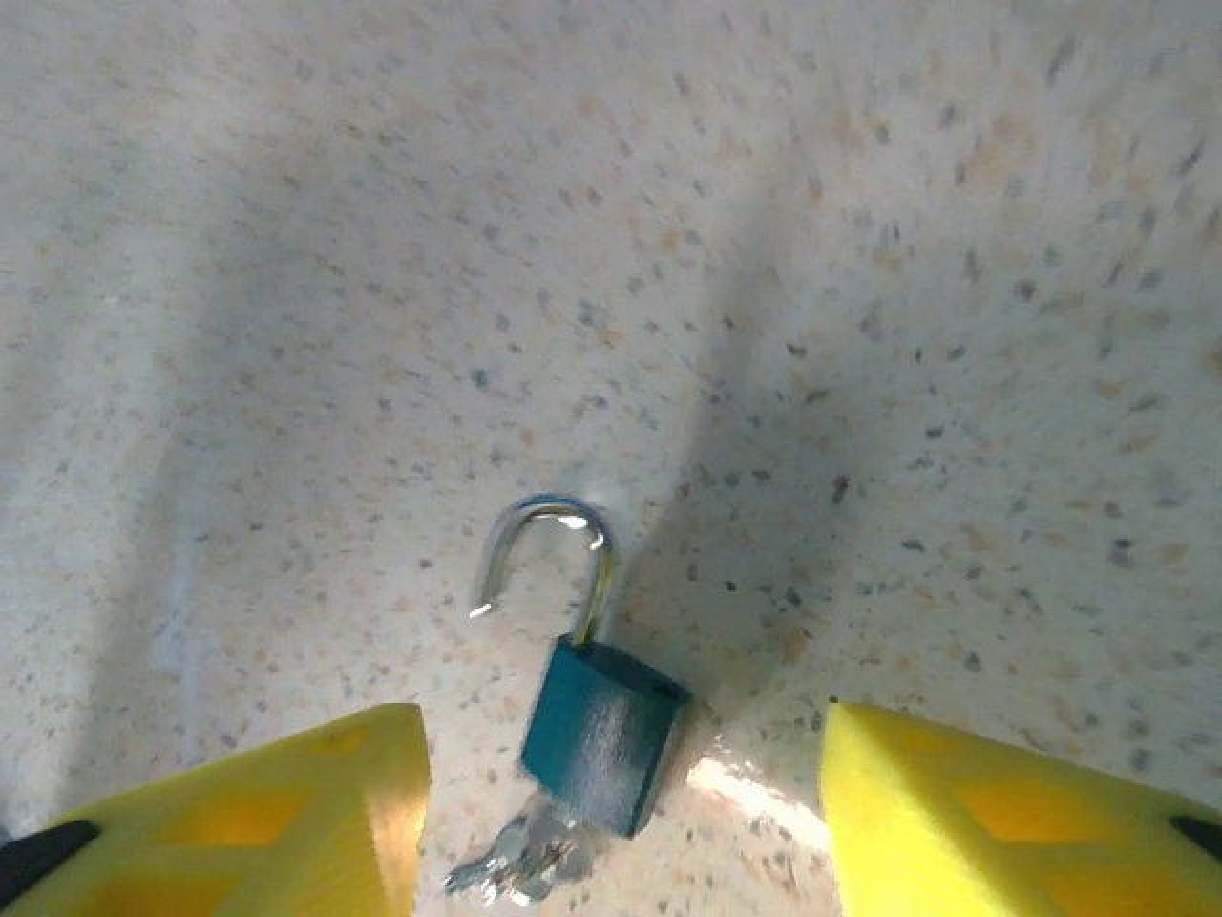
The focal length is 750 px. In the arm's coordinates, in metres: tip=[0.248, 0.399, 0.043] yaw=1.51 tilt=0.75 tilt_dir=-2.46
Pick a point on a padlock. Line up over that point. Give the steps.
Padlock: at (604, 736)
Spot straight below the gripper: (726, 694)
Offset right in the image ≈ -0.017 m
Offset up in the image ≈ -0.007 m
Image right, in the arm's axes = (cos(yaw), sin(yaw)) = (cos(1.51), sin(1.51)) = (0.061, 0.998)
Image up, in the arm's axes = (-sin(yaw), cos(yaw)) = (-0.998, 0.061)
Move = offset right · image right + offset up · image up = -0.017 · (0.061, 0.998) + (-0.007) · (-0.998, 0.061) = (0.006, -0.017) m
New position = tip + move = (0.248, 0.399) + (0.006, -0.017) = (0.254, 0.382) m
Length of the move = √(0.006² + (-0.017)²) = 0.018 m
Lined up already (within 0.02 m)? 0.018 < 0.02, so yes
